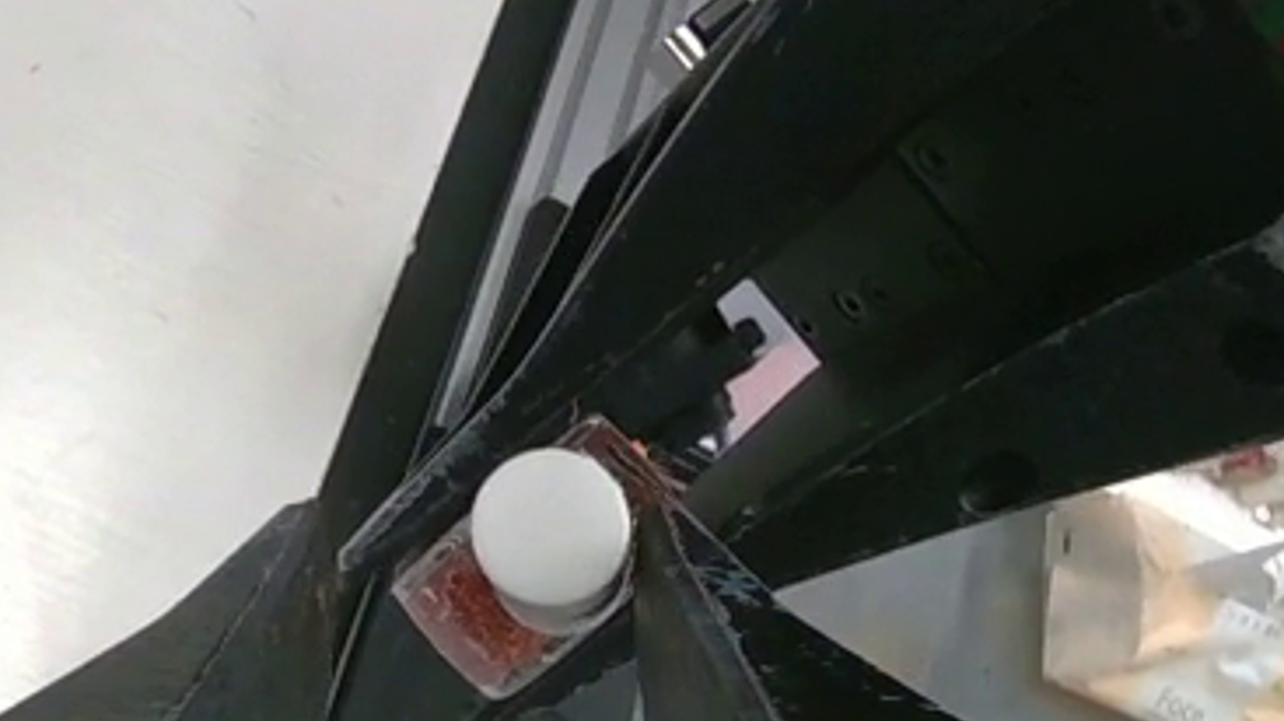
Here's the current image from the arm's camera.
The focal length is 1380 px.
(1) How about the white cylindrical cap located at (547, 530), does it exceed 4.4 cm across? Format: JSON
Solution: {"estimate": false}
